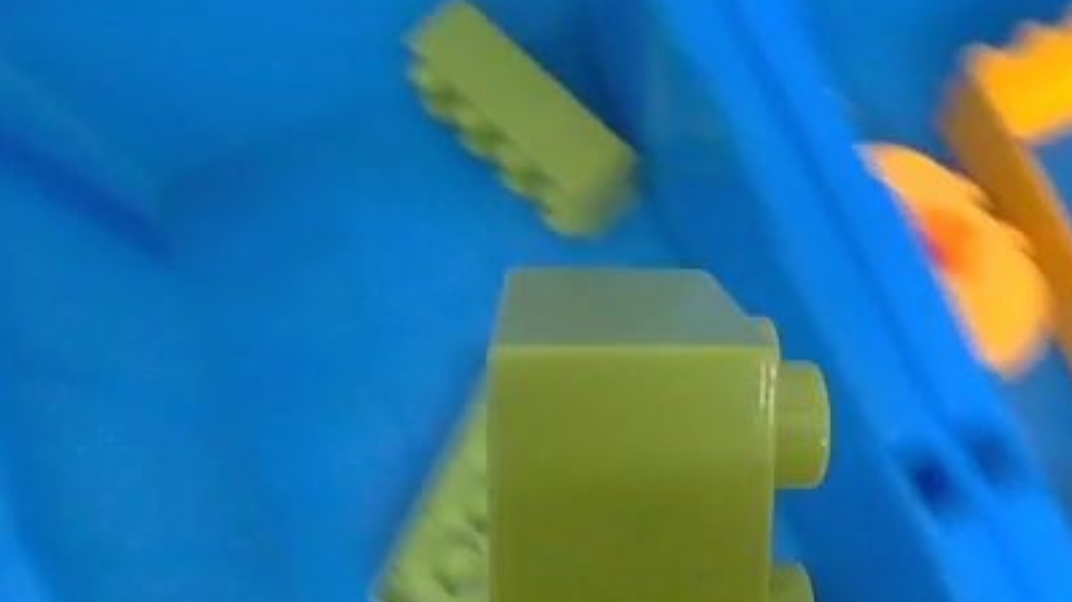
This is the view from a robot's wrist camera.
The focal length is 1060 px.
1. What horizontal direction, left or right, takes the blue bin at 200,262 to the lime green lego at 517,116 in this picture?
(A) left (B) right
(B)
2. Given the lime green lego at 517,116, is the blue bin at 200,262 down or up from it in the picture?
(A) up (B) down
(B)
